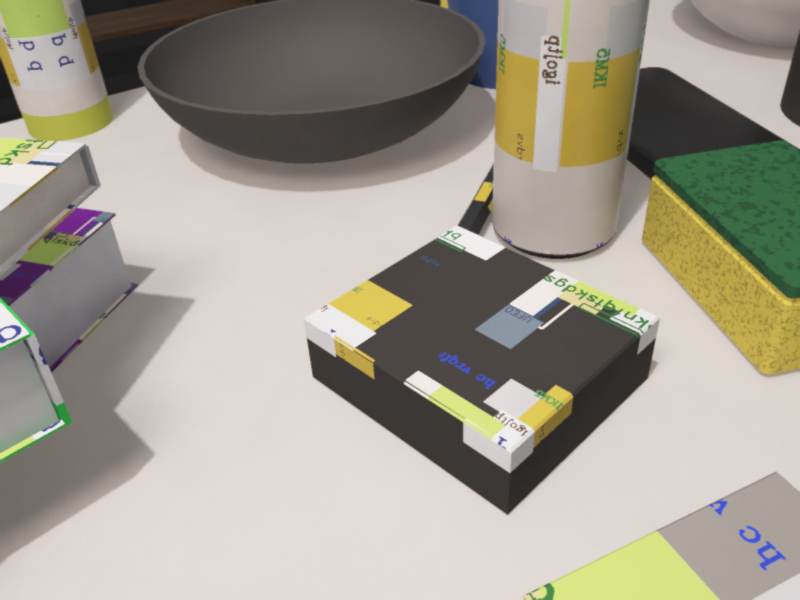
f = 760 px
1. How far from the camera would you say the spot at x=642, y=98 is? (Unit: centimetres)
42.2 cm
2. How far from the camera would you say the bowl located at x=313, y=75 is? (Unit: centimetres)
46.9 cm
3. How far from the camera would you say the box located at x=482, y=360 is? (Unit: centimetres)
22.7 cm
